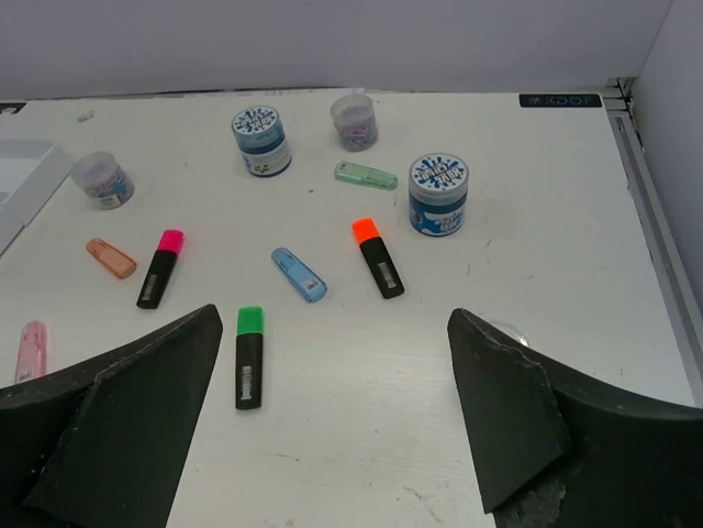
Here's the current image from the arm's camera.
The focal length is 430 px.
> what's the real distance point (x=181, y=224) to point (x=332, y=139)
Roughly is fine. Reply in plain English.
Approximately 241 millimetres.
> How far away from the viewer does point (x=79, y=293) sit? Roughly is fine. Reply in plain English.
The camera is 511 millimetres from point (x=79, y=293).
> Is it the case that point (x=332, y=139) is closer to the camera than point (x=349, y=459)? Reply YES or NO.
NO
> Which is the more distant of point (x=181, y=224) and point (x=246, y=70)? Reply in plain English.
Point (x=246, y=70) lies farther out.
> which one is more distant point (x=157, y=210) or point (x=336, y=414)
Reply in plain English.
I think point (x=157, y=210).
